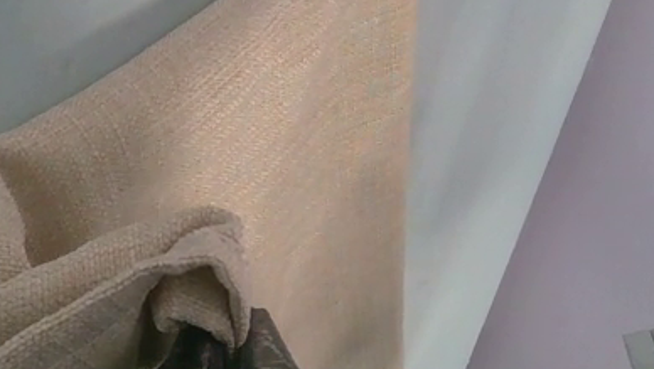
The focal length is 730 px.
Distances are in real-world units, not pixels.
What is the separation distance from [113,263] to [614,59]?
53.9 cm

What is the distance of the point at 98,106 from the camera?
0.14 meters

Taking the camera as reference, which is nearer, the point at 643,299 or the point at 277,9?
the point at 277,9

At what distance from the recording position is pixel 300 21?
18.1 centimetres

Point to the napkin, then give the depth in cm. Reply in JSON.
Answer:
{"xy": [270, 150], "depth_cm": 19.4}

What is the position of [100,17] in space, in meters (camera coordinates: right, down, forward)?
(-0.045, -0.033, 0.140)

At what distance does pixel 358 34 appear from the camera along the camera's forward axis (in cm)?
20.7

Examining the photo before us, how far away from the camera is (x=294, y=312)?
0.25 metres

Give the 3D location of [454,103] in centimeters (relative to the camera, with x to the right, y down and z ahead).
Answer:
(5.6, -3.6, 33.9)

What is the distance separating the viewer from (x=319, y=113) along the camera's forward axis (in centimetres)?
20.9

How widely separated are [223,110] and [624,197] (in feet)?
1.64

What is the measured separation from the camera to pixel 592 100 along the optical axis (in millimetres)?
595

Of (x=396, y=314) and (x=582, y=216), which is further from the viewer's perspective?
(x=582, y=216)

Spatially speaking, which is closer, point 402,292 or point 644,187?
point 402,292

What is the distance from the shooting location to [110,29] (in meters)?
0.14

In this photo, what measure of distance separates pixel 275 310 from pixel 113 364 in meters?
0.13

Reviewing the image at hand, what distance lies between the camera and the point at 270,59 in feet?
0.58

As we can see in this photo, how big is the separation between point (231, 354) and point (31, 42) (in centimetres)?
6.7
